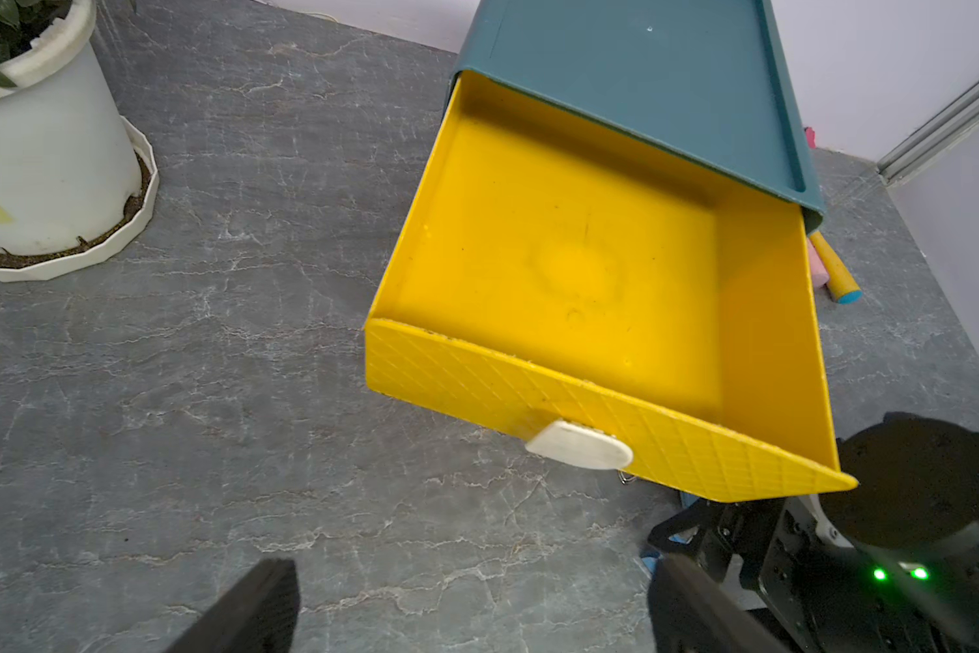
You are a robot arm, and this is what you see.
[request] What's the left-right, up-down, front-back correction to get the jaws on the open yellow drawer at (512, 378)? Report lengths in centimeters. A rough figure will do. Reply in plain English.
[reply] It's 2cm right, 1cm up and 7cm forward.
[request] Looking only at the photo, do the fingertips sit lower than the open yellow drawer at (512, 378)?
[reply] Yes.
